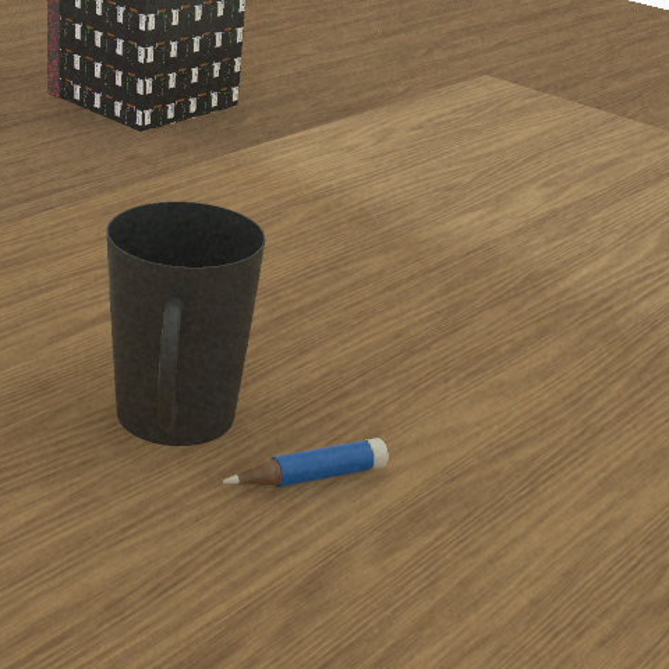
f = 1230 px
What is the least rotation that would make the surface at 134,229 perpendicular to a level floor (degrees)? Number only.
3
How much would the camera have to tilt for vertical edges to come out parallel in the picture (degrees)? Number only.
29
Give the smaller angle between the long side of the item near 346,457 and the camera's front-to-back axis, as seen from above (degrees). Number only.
60
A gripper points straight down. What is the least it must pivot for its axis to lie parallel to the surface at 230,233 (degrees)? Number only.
3
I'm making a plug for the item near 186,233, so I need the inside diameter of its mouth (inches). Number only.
4
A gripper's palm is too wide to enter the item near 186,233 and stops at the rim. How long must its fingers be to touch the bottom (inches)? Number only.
5
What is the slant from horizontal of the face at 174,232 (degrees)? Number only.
86
